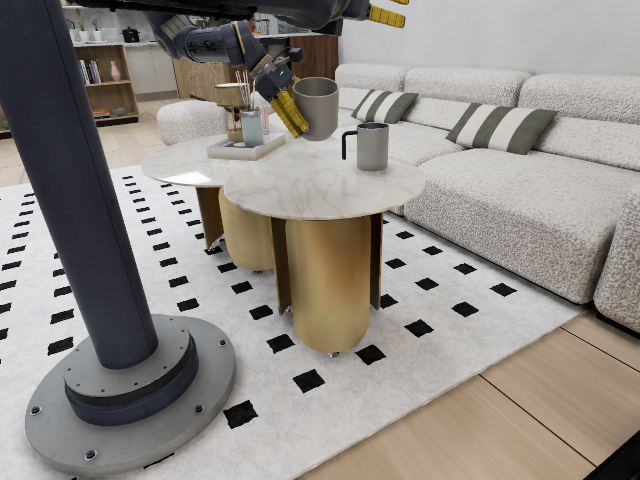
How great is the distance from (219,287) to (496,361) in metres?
1.014

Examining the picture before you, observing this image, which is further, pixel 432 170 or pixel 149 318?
pixel 432 170

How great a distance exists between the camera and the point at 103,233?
87.5 cm

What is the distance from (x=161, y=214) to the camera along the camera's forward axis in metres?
2.281

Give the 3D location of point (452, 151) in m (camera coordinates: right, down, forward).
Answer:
(0.689, -0.460, 2.080)

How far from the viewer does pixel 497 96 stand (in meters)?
2.196

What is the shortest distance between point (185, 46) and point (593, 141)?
64.95 inches

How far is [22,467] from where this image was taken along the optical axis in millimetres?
931

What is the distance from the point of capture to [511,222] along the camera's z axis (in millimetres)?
1479

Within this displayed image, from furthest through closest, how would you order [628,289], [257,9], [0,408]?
[628,289]
[0,408]
[257,9]

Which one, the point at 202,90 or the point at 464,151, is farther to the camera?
the point at 202,90

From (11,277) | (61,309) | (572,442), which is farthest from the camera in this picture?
(11,277)

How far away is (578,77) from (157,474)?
225.0 centimetres

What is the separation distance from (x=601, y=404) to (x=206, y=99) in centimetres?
619.0

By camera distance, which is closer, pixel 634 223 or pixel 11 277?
pixel 634 223

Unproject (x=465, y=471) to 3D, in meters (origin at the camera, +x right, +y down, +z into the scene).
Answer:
(0.323, 0.514, 0.887)

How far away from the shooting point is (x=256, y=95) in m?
3.335

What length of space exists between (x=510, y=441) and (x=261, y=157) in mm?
1215

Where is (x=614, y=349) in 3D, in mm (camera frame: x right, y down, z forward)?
(884, 329, 1201)

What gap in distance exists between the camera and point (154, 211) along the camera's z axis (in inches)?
91.59

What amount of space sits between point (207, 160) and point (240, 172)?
0.427m

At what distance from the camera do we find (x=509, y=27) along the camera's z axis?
2298mm

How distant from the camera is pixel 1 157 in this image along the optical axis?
370.4 cm
